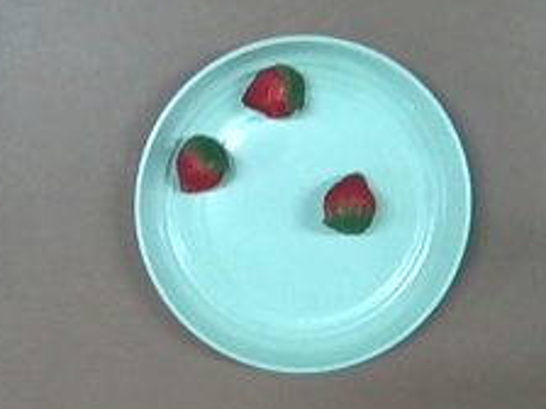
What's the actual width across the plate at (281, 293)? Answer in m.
The plate at (281, 293) has a width of 0.20 m.
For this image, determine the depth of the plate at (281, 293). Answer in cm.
In camera coordinates, the plate at (281, 293) has a depth of 59 cm.
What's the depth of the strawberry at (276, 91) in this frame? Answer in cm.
The camera sees the strawberry at (276, 91) at a depth of 54 cm.
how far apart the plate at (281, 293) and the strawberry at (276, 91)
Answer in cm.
The real-world distance between the plate at (281, 293) and the strawberry at (276, 91) is approximately 12 cm.
